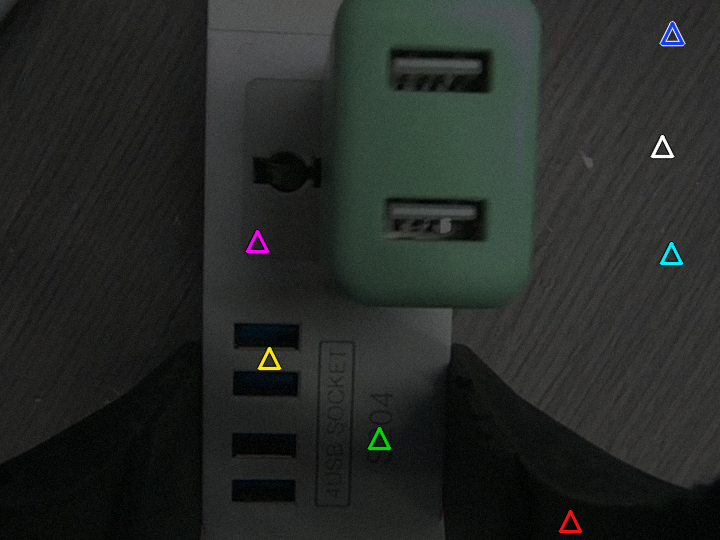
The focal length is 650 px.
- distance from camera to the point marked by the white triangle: 16 cm
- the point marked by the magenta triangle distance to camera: 12 cm
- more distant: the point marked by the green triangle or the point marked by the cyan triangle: the point marked by the cyan triangle
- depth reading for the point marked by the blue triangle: 16 cm
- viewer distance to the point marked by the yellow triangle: 12 cm
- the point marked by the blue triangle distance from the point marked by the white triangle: 3 cm
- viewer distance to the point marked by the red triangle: 6 cm
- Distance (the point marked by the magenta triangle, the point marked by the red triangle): 8 cm
